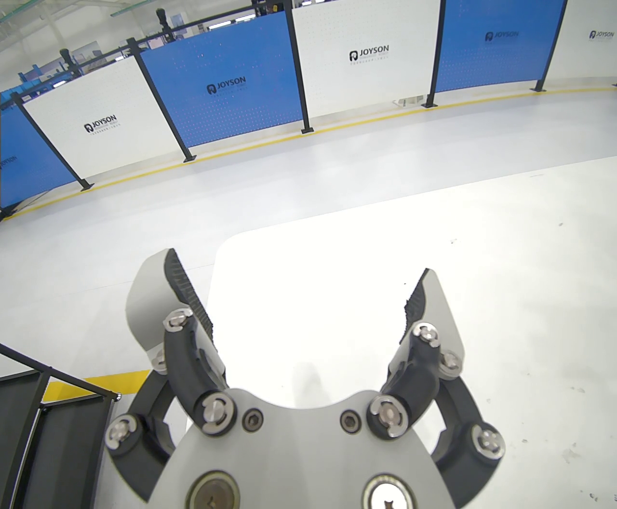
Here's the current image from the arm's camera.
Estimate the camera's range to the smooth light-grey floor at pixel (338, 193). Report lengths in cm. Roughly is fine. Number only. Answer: 172
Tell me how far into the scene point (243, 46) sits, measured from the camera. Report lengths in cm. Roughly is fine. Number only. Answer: 199
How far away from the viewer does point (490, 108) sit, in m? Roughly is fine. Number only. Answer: 2.27
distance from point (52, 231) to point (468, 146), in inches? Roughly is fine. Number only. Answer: 160
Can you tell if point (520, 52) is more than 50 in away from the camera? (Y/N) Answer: Y
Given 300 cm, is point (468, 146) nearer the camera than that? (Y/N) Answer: Y
